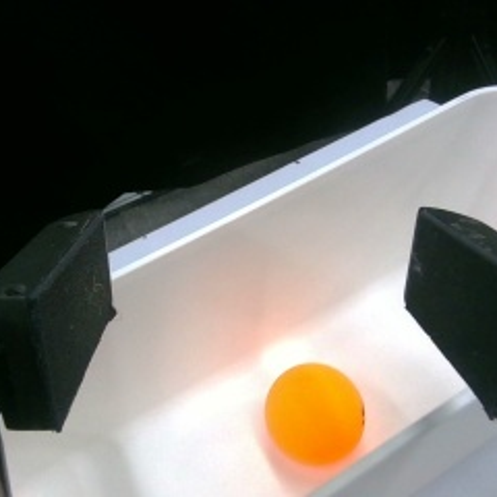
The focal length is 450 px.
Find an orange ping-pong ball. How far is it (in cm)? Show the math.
Location: (313, 408)
Opposite edges: (314, 363), (314, 462)
Size in the image = 462 - 363 = 99 px
Actual size ≈ 3.9 cm
Distance from the camera = focal length · actual size / size in the image = 450 · 3.9 / 99 = 17.7 cm
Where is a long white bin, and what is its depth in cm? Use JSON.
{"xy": [259, 286], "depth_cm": 19.7}
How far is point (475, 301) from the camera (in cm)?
8.3
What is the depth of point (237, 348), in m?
0.22
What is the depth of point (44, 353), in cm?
7.3
